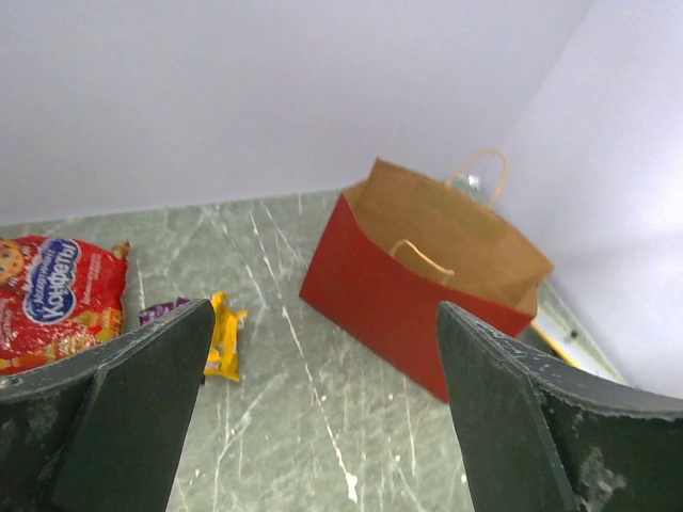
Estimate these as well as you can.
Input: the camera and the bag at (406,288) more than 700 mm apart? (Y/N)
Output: N
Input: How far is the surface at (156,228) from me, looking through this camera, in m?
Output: The surface at (156,228) sits about 0.782 m away.
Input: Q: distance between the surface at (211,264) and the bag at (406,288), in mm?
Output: Somewhere around 381 mm.
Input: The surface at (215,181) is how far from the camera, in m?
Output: About 0.823 m.
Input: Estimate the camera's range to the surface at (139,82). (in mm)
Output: Its depth is about 620 mm.
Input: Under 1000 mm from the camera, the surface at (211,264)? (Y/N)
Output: Y
